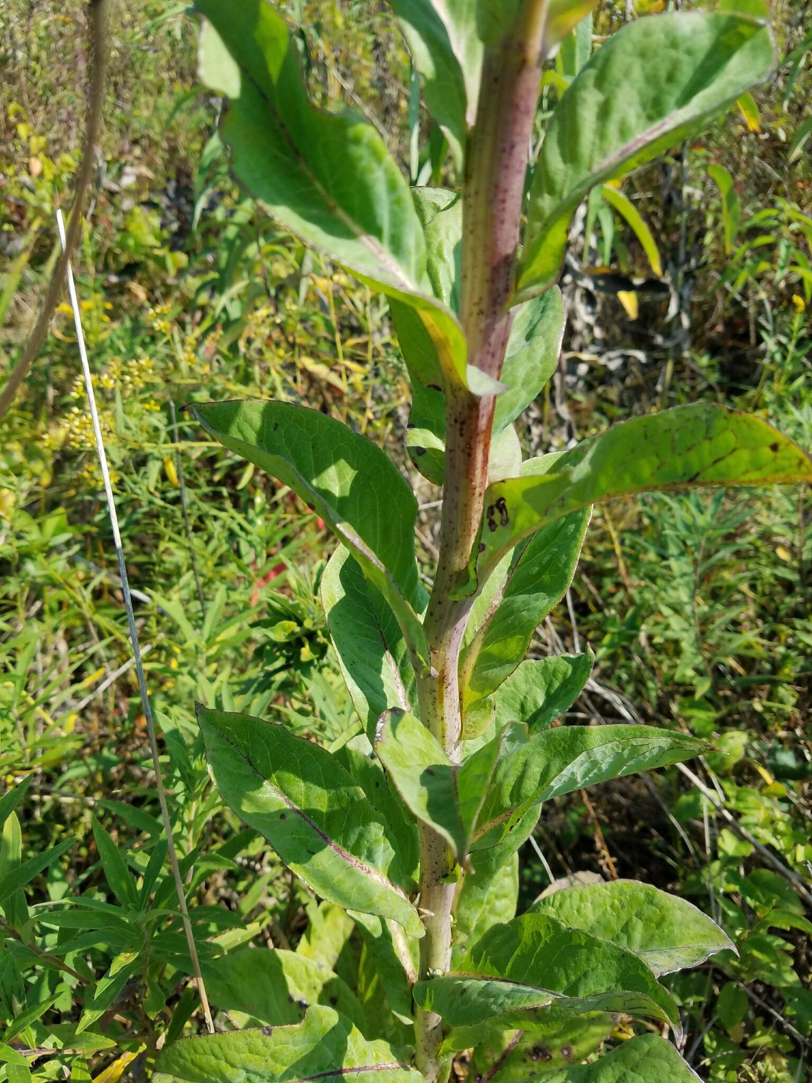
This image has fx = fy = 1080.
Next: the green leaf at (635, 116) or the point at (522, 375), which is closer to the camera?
the green leaf at (635, 116)
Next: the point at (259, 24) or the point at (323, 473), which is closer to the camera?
the point at (259, 24)
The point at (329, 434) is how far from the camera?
45.1 cm
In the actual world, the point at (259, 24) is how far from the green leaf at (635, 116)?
12.7 cm
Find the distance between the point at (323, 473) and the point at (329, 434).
1.6 cm
